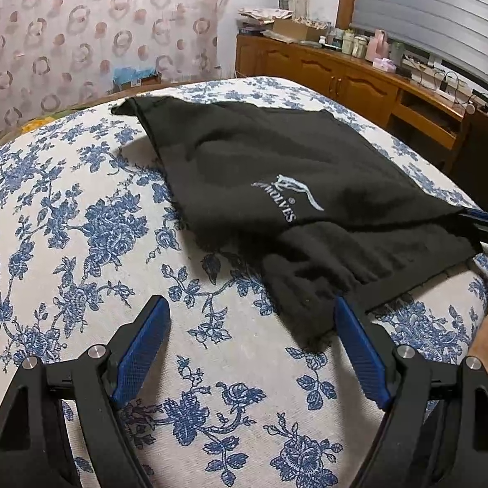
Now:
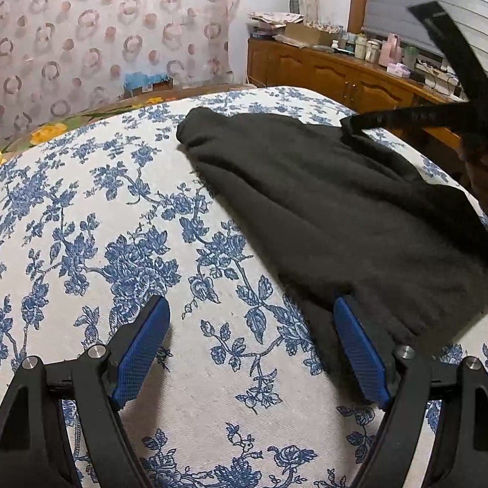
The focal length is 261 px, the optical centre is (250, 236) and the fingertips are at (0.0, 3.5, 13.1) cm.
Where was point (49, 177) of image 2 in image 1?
[39, 157]
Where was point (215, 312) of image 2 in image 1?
[175, 257]
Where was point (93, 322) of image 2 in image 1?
[69, 269]
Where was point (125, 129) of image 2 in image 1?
[110, 115]
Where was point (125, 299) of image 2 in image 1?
[99, 249]
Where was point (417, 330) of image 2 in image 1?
[365, 278]
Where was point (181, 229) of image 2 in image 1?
[152, 192]
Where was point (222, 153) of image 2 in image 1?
[199, 134]
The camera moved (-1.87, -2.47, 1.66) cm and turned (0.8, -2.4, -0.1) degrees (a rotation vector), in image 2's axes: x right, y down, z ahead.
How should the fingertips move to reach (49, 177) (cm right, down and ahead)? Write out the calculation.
Same point in image 1: (39, 157)
Lens distortion: too large to triangulate
Depth by eye ≈ 19.8 cm
Right of the camera ≈ -20.2 cm
Down from the camera ≈ -5.9 cm
From the fingertips = (right, down, depth) - fingertips = (-20.2, -5.9, 19.8) - (0.0, 3.5, 13.1) = (-20.2, -9.4, 6.7) cm
Would the fingertips close on that exact spot? no
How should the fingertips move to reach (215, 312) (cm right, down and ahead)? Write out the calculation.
Same point in image 1: (175, 257)
Lens distortion: small
Without the rotation = (175, 257) rotated by (-0.8, 2.4, 0.1) degrees = (187, 260)
Disparity in y = 260 - 312 = -52 px
Pixels from centre = 260 - 236 = 24 px
Depth = (focal length × move down - pixels from centre × move ahead) / disparity = (261 × (-2.47) - 24 × 1.66) / (-52) = (-644.67 - 39.84) / (-52) = -684.51 / (-52) = 13.2 cm
Right of the camera = (x - centre x) × depth / focal length = (215 - 250) × 13.2 / 261 = -1.8 cm
Down from the camera = (y - centre y) × depth / focal length = (312 - 236) × 13.2 / 261 = 3.8 cm
From the fingertips = (right, down, depth) - fingertips = (-1.8, 3.8, 13.2) - (0.0, 3.5, 13.1) = (-1.8, 0.3, 0.1) cm
Would the fingertips close on that exact spot? yes
